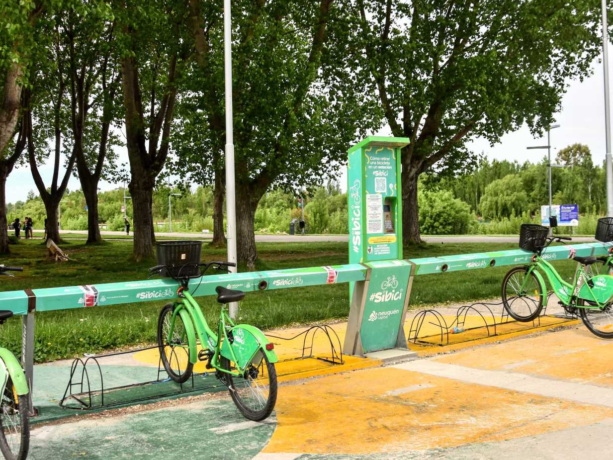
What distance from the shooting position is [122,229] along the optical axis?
241ft

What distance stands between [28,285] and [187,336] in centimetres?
1224

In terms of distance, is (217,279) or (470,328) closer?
(217,279)

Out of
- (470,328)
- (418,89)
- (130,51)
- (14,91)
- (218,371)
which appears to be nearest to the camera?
(218,371)

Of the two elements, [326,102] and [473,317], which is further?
[326,102]

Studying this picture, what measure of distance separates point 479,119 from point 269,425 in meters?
18.6

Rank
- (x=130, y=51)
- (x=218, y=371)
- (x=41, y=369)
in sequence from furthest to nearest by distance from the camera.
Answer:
(x=130, y=51)
(x=41, y=369)
(x=218, y=371)

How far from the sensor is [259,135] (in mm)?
16812

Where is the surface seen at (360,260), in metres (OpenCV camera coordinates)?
(0.59, 0.33, 7.45)

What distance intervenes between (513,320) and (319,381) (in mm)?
3974

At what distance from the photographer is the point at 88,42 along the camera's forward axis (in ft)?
75.6

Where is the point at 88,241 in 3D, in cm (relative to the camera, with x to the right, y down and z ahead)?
(-1083, 59, 3473)

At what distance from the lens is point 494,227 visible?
4494 centimetres

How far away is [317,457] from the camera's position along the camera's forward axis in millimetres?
4494

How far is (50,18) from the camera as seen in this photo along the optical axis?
760 inches

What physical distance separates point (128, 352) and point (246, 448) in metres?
1.74

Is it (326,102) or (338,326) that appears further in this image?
(326,102)

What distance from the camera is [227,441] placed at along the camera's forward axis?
192 inches

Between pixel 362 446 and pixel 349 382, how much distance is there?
71.0 inches

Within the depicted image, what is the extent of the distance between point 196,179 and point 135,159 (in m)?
2.74

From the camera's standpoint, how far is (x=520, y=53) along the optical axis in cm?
2125

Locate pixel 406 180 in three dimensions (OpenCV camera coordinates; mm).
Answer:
(3539, -1751, 23889)

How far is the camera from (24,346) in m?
5.39
